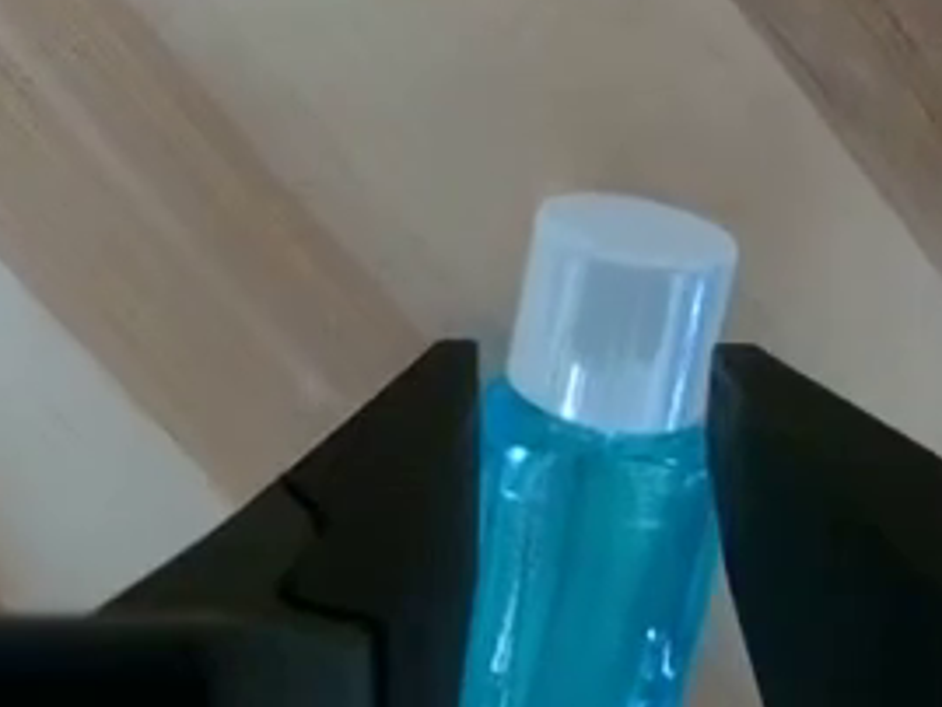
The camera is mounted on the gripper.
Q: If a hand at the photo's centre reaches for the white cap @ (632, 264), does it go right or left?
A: right
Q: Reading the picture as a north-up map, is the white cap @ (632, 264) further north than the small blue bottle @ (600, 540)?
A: yes
